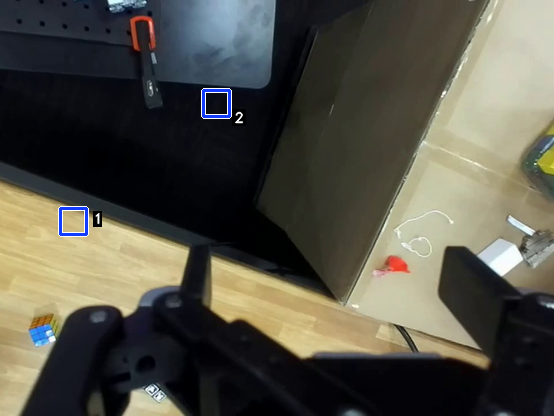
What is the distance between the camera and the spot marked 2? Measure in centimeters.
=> 130.5
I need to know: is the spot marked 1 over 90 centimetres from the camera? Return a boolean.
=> false
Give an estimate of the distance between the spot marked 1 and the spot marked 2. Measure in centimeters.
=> 80.3
